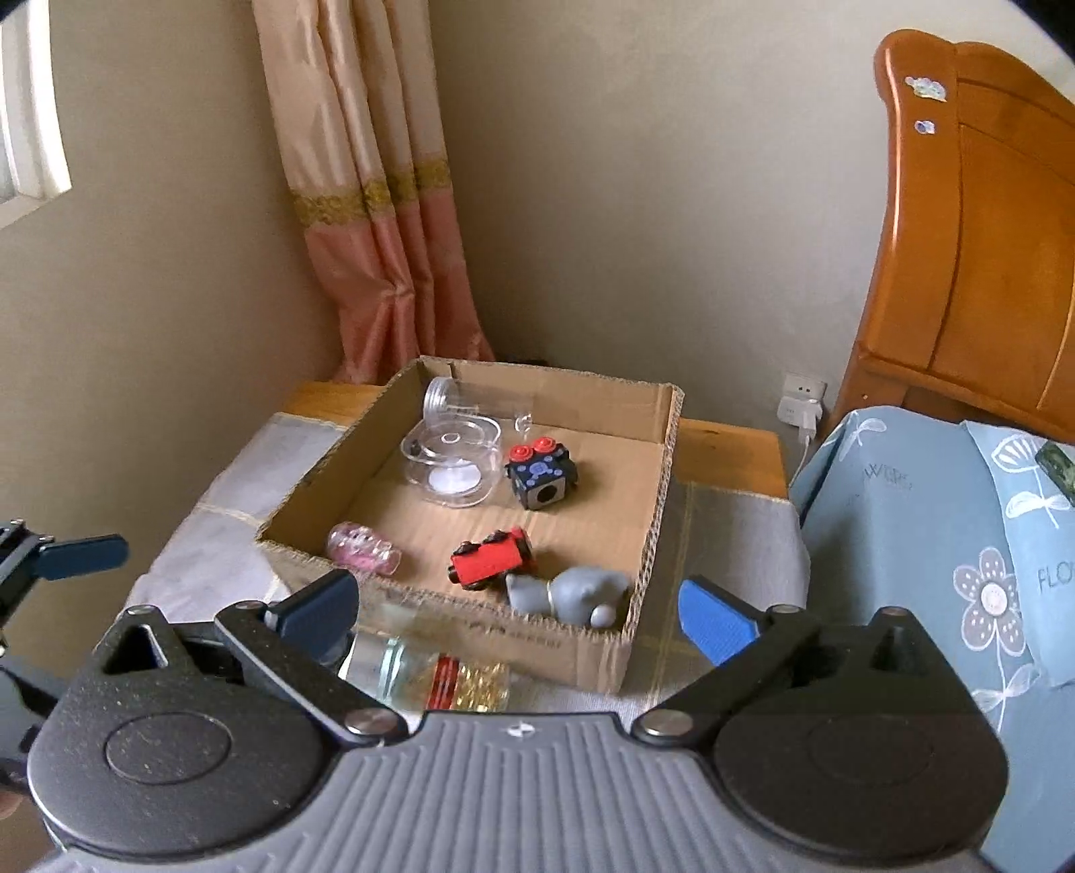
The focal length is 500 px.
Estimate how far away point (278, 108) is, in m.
0.512
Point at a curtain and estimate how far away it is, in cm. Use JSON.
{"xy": [375, 222], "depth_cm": 64.0}
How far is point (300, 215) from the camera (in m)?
0.648
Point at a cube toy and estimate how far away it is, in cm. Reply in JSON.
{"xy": [541, 474], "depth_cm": 39.0}
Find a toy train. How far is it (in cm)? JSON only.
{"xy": [490, 568], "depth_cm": 31.2}
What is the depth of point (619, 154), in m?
0.749
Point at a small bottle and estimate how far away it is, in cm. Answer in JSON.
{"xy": [362, 548], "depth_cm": 34.6}
